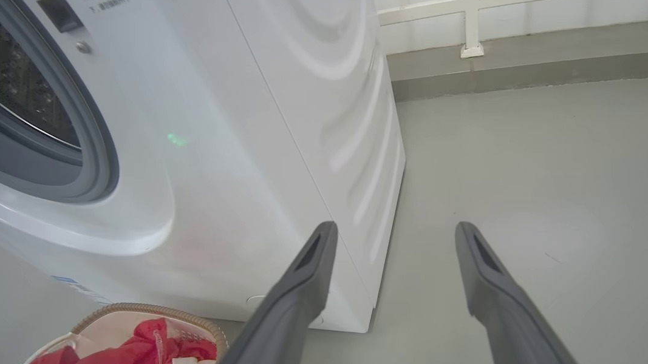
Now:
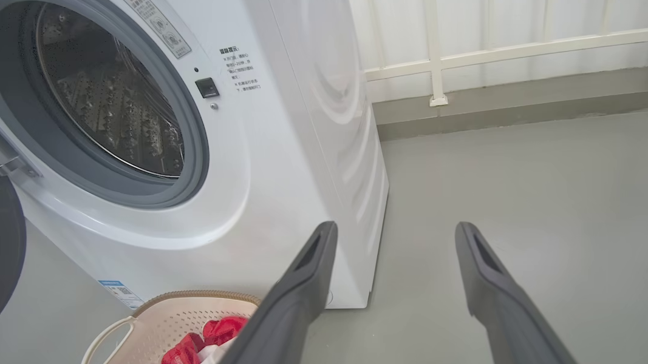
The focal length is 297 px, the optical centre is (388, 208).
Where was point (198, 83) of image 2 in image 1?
[44, 4]
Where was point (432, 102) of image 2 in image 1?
[463, 53]
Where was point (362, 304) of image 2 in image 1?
[361, 327]
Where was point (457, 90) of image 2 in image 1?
[495, 38]
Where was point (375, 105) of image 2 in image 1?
[390, 56]
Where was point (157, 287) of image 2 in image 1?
[114, 289]
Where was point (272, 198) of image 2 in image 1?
[213, 202]
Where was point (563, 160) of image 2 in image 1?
[633, 133]
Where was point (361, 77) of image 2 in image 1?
[369, 12]
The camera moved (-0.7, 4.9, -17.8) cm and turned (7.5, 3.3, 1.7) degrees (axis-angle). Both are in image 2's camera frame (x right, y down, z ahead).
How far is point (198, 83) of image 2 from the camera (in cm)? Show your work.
Match in image 1: (44, 4)
Lens distortion: too large to triangulate
Estimated depth ≈ 36.0 cm
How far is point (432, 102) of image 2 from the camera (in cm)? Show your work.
Match in image 1: (463, 53)
Lens distortion: small
With the camera's turn undone = (463, 53) rotated by (-7.5, -3.3, -1.7) degrees = (438, 99)
Disparity in x = 438 - 432 = 6 px, too small to triangulate
Estimated depth ≈ 126.9 cm
